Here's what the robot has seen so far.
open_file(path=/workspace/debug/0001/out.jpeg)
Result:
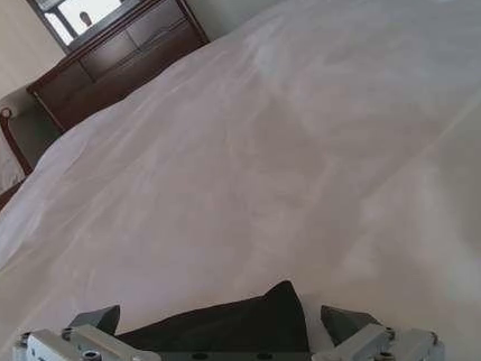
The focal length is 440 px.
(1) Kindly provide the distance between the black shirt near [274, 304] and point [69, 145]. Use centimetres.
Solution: About 98.0cm, straight-line.
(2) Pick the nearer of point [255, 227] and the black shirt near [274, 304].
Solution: That's the black shirt near [274, 304].
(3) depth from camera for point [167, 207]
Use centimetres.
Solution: That's 40.0cm.
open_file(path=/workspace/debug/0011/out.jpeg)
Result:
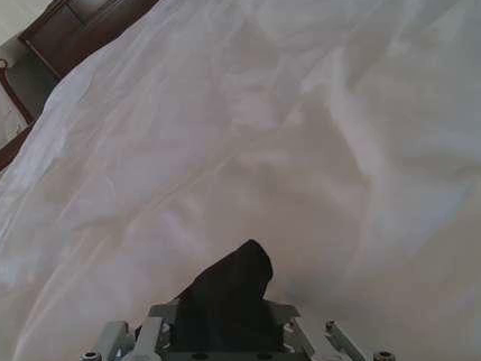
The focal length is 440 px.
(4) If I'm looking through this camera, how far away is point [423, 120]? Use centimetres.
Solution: Roughly 25.7cm from the viewpoint.
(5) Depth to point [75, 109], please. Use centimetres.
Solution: That's 86.0cm.
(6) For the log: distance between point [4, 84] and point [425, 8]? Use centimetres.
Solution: It comes to 286.9cm.
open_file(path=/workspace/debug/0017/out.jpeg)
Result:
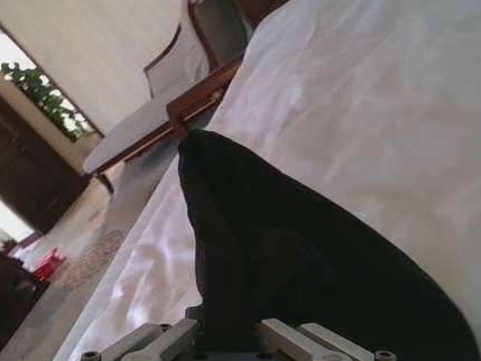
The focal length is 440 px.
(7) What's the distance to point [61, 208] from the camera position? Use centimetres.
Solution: Close to 481.1cm.
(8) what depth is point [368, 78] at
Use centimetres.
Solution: Point [368, 78] sits about 62.1cm away.
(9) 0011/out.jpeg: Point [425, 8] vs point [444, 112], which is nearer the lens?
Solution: I'd say point [444, 112].
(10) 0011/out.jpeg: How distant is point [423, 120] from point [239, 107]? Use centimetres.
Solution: About 21.3cm, straight-line.
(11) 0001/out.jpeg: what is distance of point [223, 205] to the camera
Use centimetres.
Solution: Looks like 35.3cm.
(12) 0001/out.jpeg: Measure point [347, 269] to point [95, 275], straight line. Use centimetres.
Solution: Somewhere around 21.9cm.
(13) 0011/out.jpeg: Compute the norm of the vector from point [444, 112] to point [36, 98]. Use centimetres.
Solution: They're about 314.0cm apart.
